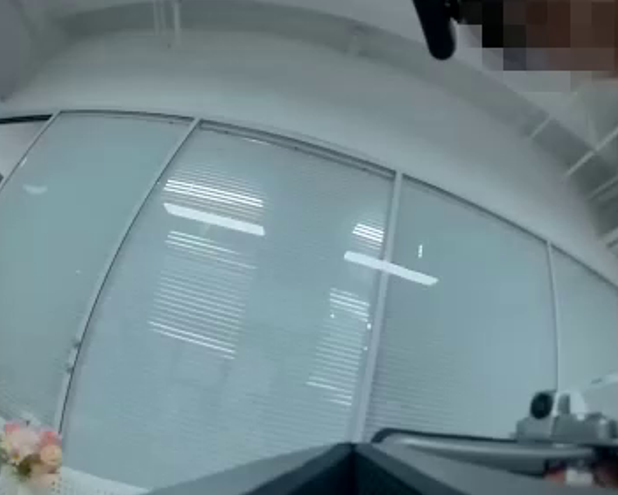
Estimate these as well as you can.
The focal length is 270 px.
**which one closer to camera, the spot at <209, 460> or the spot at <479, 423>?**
The nearer one is the spot at <209, 460>.

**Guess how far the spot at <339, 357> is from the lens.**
About 95.7 centimeters.

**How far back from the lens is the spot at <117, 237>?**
Roughly 110.1 centimeters from the viewpoint.

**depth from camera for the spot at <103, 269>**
It's 102.2 centimeters away.

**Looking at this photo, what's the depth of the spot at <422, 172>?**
Close to 145.8 centimeters.

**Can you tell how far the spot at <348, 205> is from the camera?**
Close to 131.2 centimeters.

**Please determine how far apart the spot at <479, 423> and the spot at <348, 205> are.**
Around 118.7 centimeters.

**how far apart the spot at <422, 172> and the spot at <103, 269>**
About 165.9 centimeters apart.

